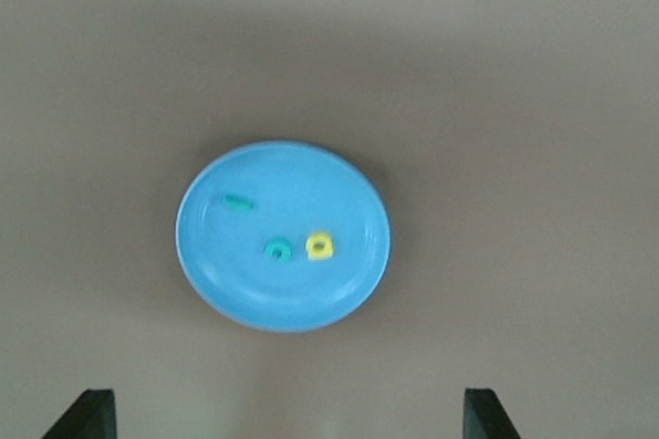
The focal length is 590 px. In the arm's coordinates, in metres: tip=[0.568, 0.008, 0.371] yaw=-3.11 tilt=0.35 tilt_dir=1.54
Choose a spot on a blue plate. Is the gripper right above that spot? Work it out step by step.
Blue plate: pixel (292, 294)
Where the gripper would land: (324, 64)
Error right in the image ≈ -0.036 m
Error up in the image ≈ -0.227 m
Image right, in the arm's axes = (cos(yaw), sin(yaw)) = (cos(-3.11), sin(-3.11)) = (-1.000, -0.032)
Image up, in the arm's axes = (-sin(yaw), cos(yaw)) = (0.032, -1.000)
Move = error right × image right + error up × image up = -0.036 × (-1.000, -0.032) + (-0.227) × (0.032, -1.000) = (0.029, 0.228) m
Target = tip + move = (0.568, 0.008) + (0.029, 0.228) = (0.597, 0.236) m
Length of the move = √(0.029² + 0.228²) = 0.230 m
Lined up (within 0.02 m)? 0.230 ≥ 0.02, so no
